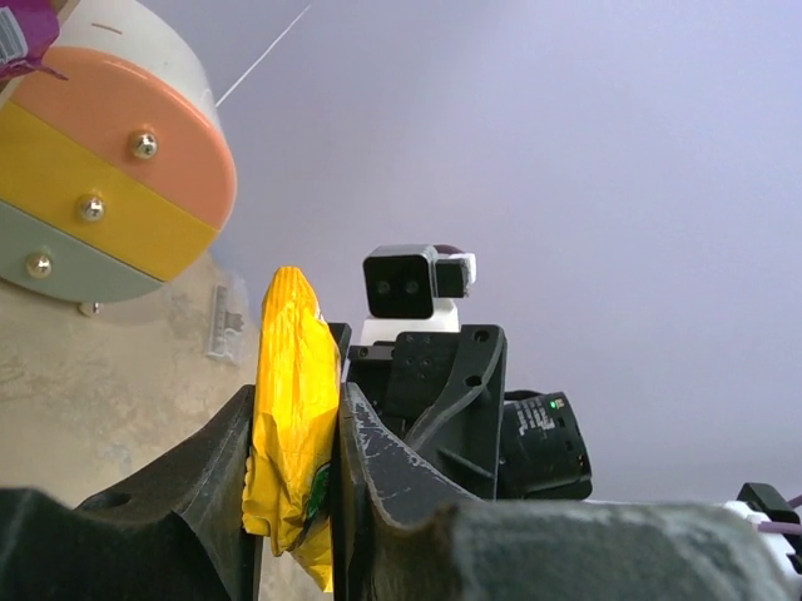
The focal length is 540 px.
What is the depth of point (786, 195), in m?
0.581
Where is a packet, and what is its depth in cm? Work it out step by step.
Position in the image: (297, 378)
Edges: (286, 549), (298, 269)
Apparent size = √((298 − 286)² + (549 − 269)²) = 280 px
True size ≈ 6.2 cm
Depth = focal length × true size ÷ apparent size = 540 × 6.2 ÷ 280 = 12.0 cm
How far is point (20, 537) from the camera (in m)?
0.035
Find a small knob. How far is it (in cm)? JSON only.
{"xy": [39, 263], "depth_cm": 46.4}
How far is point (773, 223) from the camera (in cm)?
58.5
